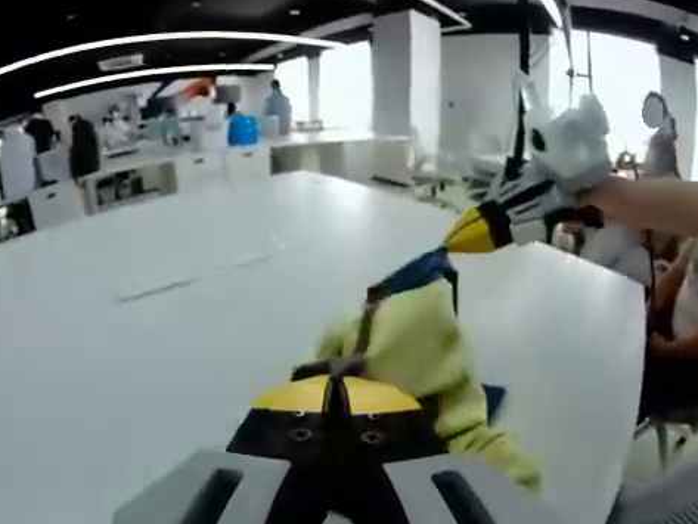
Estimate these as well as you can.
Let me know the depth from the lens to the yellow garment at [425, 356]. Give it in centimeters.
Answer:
20.5 centimeters
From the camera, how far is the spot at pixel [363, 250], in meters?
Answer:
0.551 meters
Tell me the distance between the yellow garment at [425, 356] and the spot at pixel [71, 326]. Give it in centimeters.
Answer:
44.1 centimeters
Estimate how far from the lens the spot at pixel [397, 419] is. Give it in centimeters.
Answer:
8.6 centimeters
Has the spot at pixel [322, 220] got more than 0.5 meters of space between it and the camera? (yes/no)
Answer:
yes
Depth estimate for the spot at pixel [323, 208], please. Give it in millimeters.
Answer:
767 millimeters
